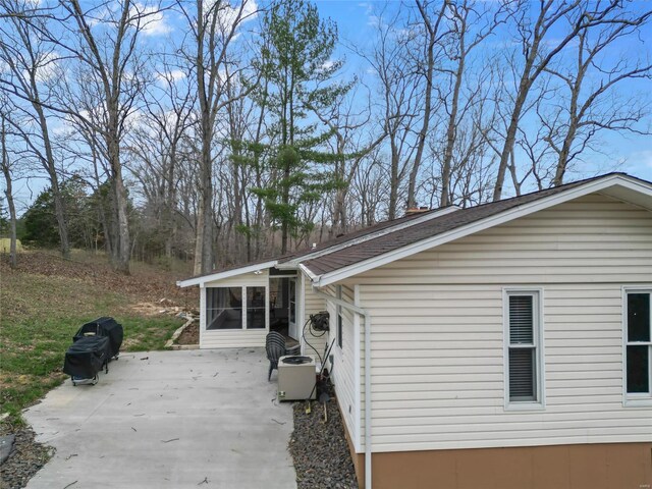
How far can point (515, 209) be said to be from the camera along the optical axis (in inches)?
167

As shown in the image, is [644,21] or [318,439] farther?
[644,21]

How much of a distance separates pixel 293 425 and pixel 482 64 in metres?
21.1

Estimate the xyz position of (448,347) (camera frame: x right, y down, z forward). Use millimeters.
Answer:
(1440, 1213, 4547)

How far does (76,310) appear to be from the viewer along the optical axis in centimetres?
1408

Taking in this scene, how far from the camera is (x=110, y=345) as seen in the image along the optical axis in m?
8.84

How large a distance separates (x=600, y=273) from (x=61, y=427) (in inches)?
306

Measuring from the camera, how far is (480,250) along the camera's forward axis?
181 inches

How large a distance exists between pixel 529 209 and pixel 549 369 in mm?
1925

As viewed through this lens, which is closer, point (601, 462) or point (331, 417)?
point (601, 462)

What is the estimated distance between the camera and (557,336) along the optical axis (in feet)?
15.1

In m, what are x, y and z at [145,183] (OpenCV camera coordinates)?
(-14.56, -4.88, 31.22)

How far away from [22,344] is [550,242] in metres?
11.3

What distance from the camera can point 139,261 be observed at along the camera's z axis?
33469 mm

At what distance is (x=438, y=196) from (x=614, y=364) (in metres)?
23.4

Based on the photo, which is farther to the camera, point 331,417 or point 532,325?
point 331,417

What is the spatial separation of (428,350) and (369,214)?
25.4 metres

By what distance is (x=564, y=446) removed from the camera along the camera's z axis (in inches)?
180

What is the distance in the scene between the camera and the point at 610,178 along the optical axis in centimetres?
419

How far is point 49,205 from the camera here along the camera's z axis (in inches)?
1094

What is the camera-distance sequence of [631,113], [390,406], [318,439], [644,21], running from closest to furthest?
1. [390,406]
2. [318,439]
3. [644,21]
4. [631,113]

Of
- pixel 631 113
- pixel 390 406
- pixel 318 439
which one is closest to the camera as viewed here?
pixel 390 406

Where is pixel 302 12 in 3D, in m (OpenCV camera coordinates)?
(-1.03, -9.98, 16.69)
